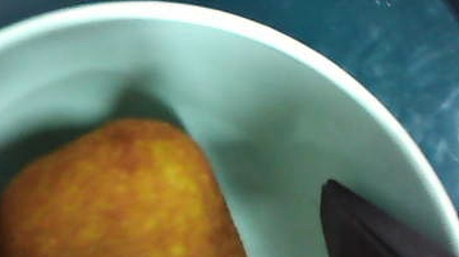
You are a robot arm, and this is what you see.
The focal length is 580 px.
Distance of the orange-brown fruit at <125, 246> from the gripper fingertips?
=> approx 2.0 cm
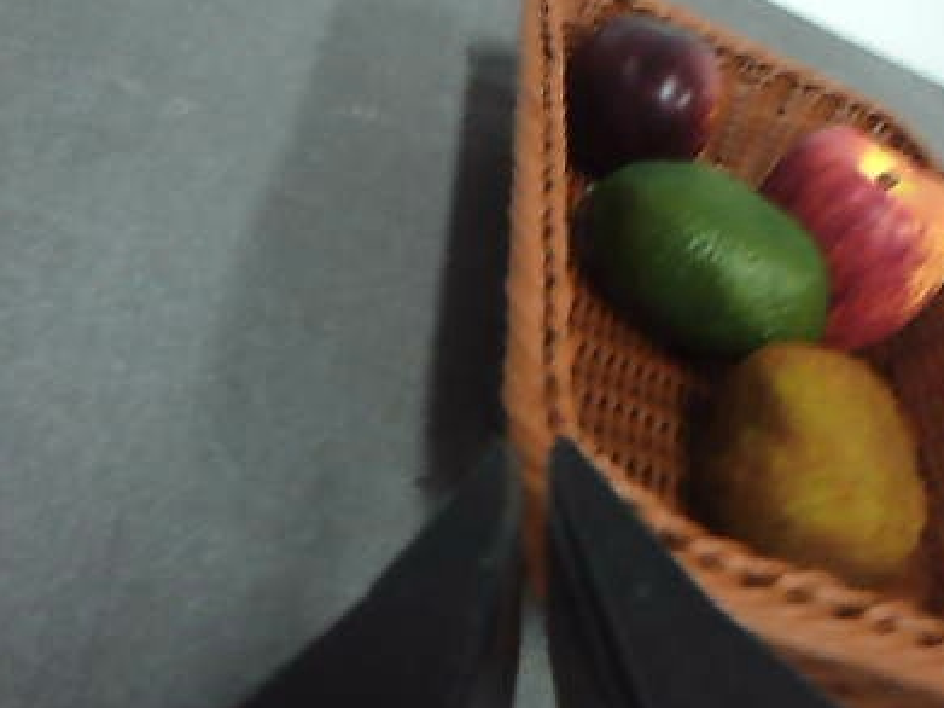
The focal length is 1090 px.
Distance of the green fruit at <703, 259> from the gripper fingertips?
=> approx 21.0 cm
